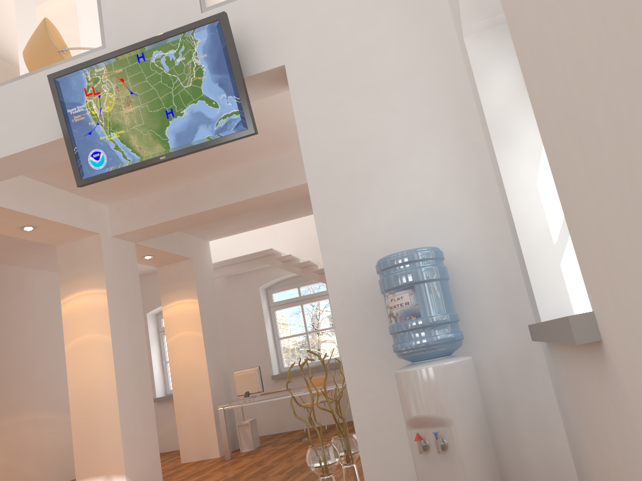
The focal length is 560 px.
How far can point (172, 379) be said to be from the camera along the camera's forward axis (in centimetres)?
847

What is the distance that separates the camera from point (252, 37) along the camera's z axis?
3.85 meters

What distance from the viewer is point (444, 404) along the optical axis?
2687mm

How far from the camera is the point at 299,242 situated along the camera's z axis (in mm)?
10321

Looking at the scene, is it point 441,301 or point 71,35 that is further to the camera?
point 71,35

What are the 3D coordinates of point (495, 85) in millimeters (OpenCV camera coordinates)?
(952, -846, 3032)

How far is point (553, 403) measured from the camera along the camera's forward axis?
297 cm

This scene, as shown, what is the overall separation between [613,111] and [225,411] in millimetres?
8360

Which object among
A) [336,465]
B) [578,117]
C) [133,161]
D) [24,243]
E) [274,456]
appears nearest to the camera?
[578,117]

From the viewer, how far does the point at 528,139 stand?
9.64 feet

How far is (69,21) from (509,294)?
3.84 m

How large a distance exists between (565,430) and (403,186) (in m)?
1.61

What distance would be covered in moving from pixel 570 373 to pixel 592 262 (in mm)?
999

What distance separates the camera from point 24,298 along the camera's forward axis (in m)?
8.75

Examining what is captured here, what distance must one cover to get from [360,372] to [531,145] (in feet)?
5.22

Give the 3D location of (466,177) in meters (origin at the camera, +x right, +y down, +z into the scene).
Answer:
(0.86, -0.37, 3.30)

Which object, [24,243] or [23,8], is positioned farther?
[24,243]

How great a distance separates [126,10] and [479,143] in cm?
282

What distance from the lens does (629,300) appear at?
1154mm

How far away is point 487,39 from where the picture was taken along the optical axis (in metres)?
3.09

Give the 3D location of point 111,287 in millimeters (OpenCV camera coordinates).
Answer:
(-2470, 552, 6568)

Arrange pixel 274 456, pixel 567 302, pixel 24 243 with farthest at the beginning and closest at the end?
pixel 24 243
pixel 274 456
pixel 567 302
